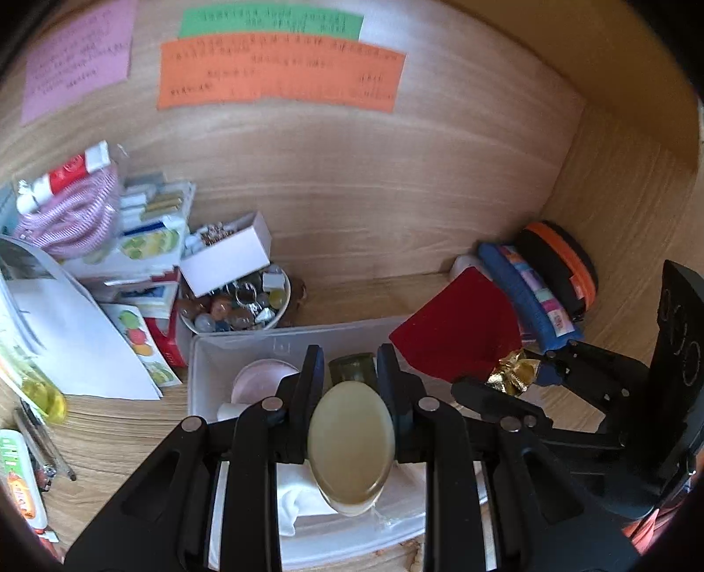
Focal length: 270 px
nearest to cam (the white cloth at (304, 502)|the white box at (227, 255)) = white cloth
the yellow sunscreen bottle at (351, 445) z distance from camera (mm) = 62
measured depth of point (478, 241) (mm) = 376
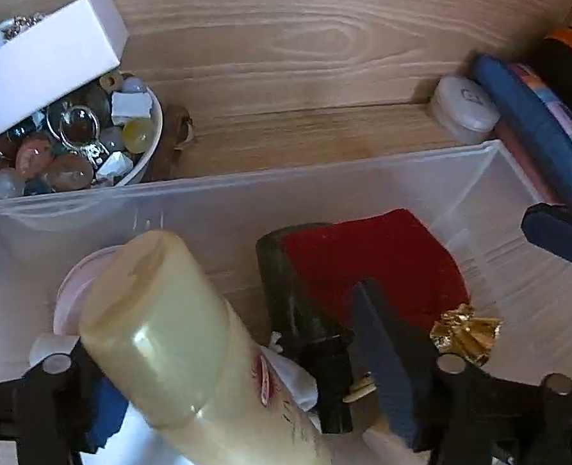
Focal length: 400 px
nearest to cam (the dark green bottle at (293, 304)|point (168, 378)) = point (168, 378)
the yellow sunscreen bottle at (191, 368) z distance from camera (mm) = 74
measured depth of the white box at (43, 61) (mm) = 124
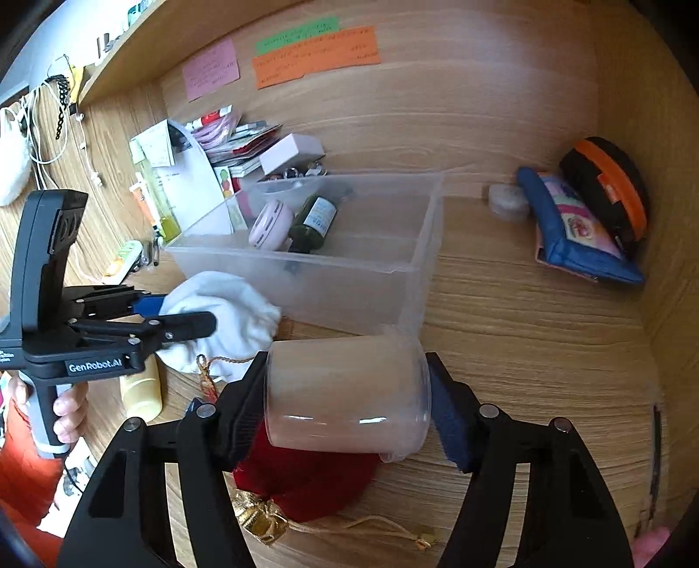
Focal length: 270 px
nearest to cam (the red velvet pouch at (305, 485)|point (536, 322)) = red velvet pouch at (305, 485)
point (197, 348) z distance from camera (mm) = 165
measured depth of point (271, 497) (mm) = 110
